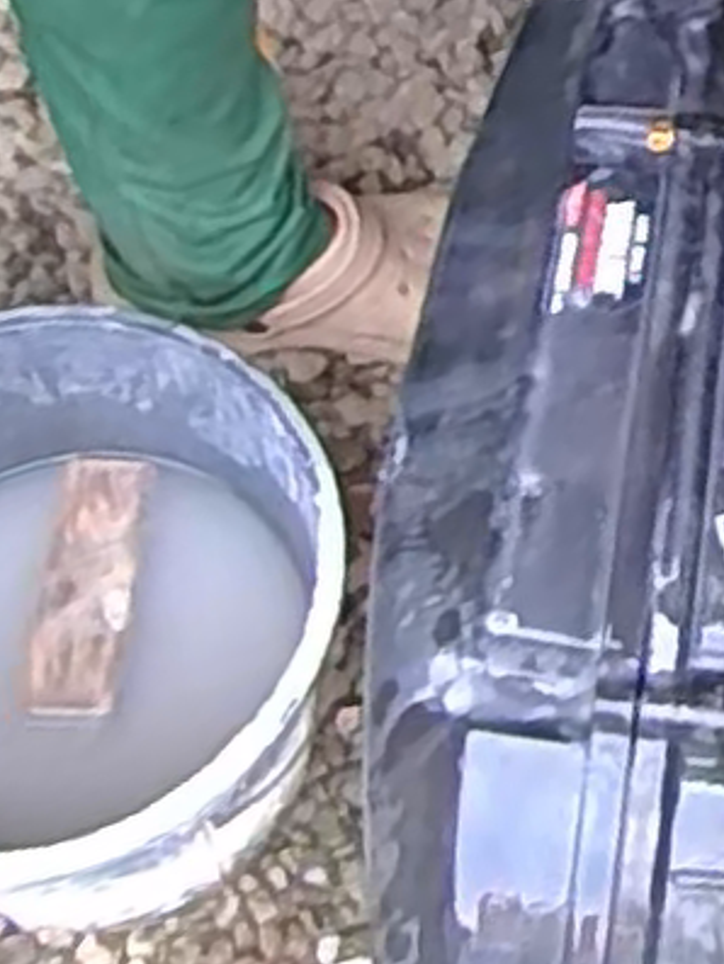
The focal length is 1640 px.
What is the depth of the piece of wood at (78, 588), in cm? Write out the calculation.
Endpoints: (108, 459), (63, 720)
Actual span ≈ 13.2 cm
Span in pixels = √((108 - 63)² + (720 - 459)²) = 265 px
Depth = focal length × actual span / span in pixels = 1640 × 13.2 / 265 = 81.7 cm
